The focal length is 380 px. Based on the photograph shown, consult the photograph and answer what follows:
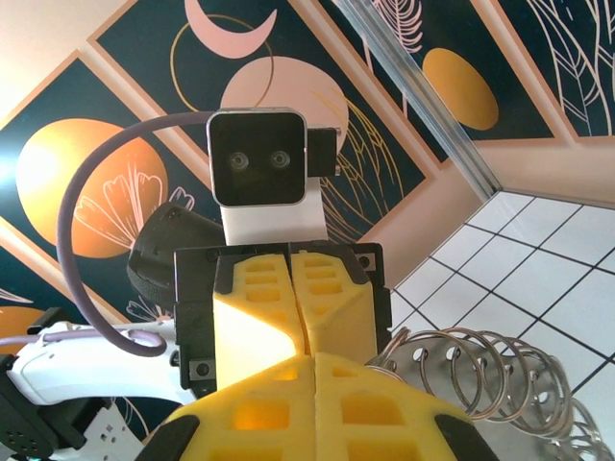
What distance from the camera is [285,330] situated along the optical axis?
10.0cm

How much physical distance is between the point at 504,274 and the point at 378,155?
34.1 centimetres

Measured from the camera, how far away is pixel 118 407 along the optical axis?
2.618 feet

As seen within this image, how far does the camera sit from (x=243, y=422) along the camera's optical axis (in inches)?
2.79

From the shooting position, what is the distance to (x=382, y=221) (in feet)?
2.70

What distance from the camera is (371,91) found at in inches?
29.88

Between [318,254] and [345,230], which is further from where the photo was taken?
[345,230]

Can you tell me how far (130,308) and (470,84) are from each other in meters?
0.77

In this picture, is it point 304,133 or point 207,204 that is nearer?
point 304,133

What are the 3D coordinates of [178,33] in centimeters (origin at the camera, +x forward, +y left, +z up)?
(67.3, 23.1, 36.0)

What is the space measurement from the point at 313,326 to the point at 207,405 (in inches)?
1.54

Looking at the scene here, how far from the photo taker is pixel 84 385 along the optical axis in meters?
0.33

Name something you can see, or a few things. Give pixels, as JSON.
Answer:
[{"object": "keyring", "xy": [480, 370]}]

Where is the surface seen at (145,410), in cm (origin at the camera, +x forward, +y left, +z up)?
(81.3, 34.9, -38.0)

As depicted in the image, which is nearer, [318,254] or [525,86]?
[318,254]

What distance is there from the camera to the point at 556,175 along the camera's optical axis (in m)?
0.63

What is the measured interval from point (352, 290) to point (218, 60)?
27.15 inches

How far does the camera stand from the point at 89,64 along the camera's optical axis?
65.7 cm
